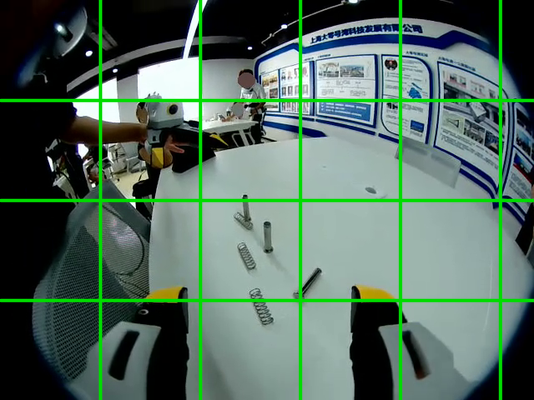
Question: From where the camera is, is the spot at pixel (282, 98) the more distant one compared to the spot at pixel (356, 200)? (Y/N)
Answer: Y

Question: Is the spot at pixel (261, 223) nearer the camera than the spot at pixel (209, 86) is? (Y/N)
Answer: Y

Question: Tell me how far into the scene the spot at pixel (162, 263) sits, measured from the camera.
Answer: About 0.9 ft

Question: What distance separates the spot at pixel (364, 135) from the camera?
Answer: About 6.7 ft

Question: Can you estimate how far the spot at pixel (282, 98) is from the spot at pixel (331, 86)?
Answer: About 4.7 ft

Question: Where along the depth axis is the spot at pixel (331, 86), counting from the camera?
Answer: About 7.1 ft

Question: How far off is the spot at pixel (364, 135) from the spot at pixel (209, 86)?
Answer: About 12.5 ft

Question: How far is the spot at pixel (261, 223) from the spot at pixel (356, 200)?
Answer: About 0.8 ft

